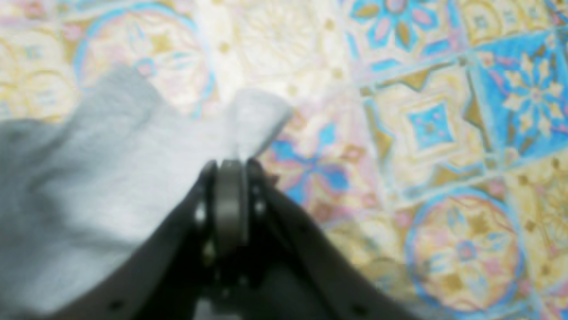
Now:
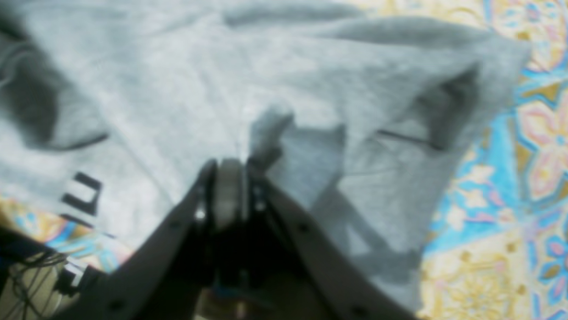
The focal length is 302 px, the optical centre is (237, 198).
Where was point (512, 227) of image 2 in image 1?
out of view
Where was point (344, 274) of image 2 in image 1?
on the gripper
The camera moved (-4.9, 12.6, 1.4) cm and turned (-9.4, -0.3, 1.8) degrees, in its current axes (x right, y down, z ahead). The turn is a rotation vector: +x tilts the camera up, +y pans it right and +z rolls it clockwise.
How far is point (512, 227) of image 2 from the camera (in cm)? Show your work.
Match in image 1: out of view, so can't triangulate
Depth by eye ≈ 21.5 cm
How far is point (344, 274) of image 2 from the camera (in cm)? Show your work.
Match in image 1: it moves with the camera, so can't triangulate
Depth by eye ≈ 6.8 cm
